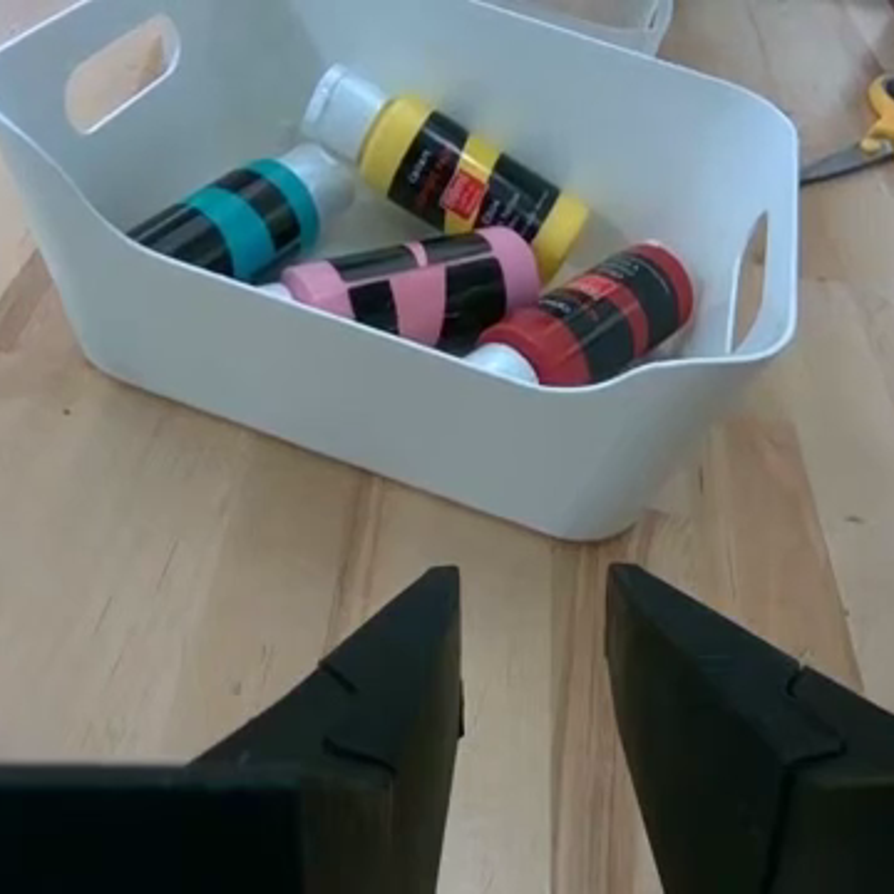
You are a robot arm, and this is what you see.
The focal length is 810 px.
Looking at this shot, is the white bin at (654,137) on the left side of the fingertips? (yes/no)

no

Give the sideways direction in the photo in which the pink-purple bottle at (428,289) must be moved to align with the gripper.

right

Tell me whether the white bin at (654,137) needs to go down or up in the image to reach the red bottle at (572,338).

down

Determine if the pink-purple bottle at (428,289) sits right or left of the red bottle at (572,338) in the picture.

left

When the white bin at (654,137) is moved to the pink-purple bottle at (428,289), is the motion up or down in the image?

down

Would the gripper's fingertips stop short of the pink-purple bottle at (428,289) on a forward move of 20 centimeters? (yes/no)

no

